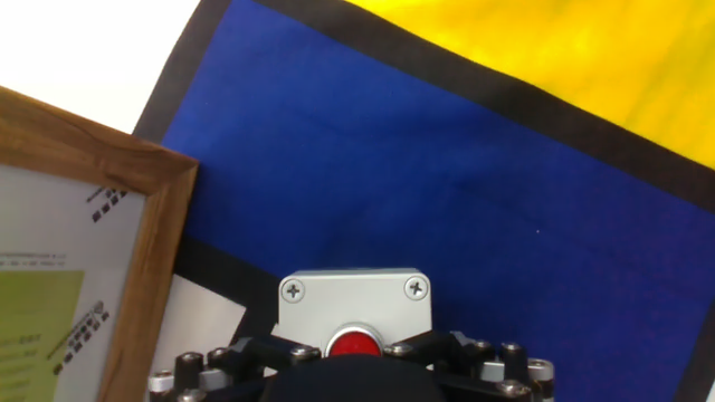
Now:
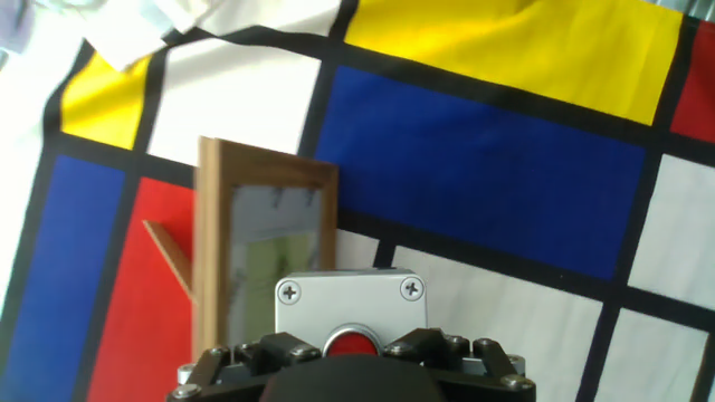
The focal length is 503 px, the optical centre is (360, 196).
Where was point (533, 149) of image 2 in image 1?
[546, 193]
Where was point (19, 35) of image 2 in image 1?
out of view
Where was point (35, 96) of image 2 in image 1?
out of view
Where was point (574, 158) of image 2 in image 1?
[616, 221]
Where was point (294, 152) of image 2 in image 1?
[127, 130]
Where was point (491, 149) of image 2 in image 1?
[472, 180]
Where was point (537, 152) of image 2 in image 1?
[553, 200]
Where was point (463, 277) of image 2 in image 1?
out of view
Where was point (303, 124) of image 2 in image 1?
[156, 83]
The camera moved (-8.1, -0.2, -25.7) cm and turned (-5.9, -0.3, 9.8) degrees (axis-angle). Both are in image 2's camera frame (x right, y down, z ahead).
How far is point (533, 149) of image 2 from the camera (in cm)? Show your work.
In image 1: (546, 193)
Lens distortion: small
With the camera's turn undone = (546, 193) rotated by (5.9, 0.3, -9.8) degrees = (543, 109)
Parallax in y = 109 − 149 = -40 px
Pixels from centre = 109 − 196 = -87 px
Depth = (focal length × move down − pixels from centre × move ahead) / parallax = (503 × (-0.2) − (-87) × (-25.7)) / (-40) = (-100.6 − 2235.9) / (-40) = -2336.5 / (-40) = 58.4 cm
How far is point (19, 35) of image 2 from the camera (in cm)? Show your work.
In image 1: out of view, so can't triangulate
Depth by eye ≈ 58.7 cm
